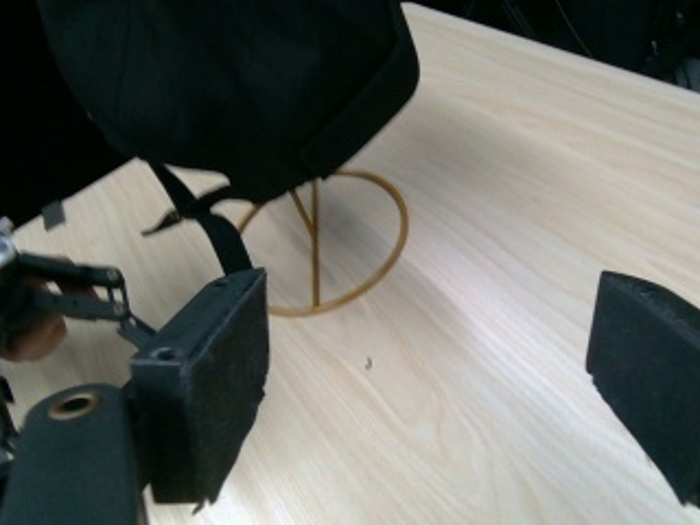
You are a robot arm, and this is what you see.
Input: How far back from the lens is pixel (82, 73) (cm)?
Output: Pixel (82, 73) is at a depth of 23.2 cm.
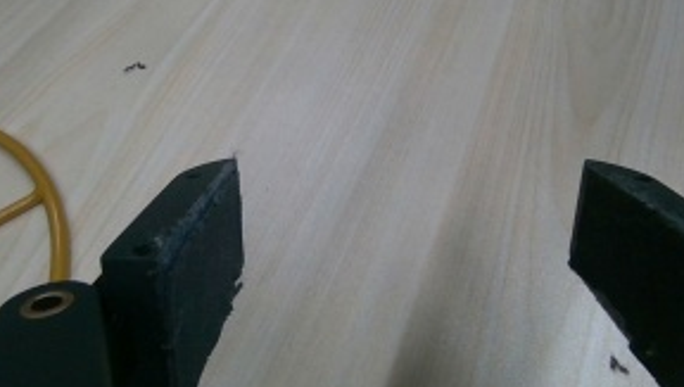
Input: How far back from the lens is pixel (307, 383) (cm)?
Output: Pixel (307, 383) is at a depth of 14.6 cm.
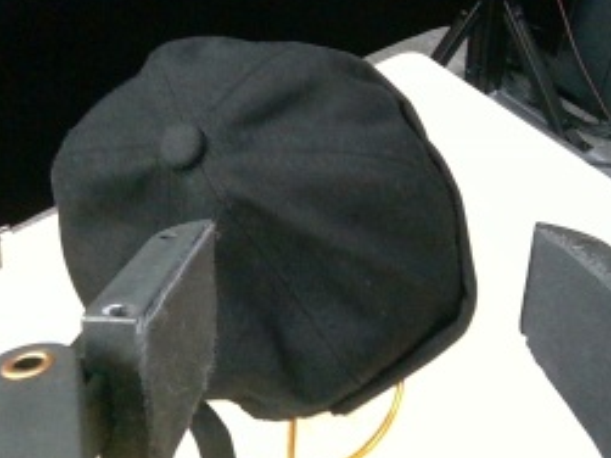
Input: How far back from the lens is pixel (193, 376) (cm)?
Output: Pixel (193, 376) is at a depth of 8.8 cm.
